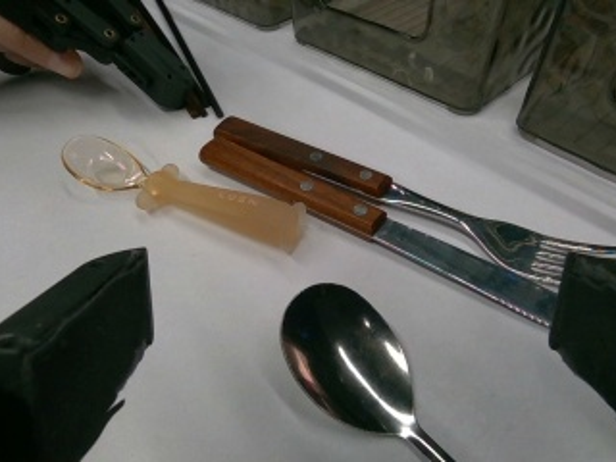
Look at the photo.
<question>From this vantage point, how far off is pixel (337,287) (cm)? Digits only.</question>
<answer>14.0</answer>
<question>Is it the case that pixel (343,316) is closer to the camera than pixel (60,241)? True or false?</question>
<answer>True.</answer>
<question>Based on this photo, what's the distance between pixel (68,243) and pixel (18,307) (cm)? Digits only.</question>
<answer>3.4</answer>
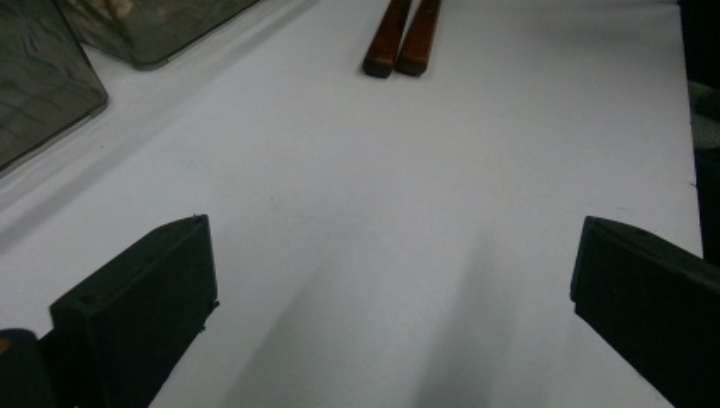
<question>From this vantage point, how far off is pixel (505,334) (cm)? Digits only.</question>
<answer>12.6</answer>
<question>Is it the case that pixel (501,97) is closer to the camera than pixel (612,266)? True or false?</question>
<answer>False.</answer>
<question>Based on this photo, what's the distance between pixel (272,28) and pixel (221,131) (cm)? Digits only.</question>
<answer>9.5</answer>
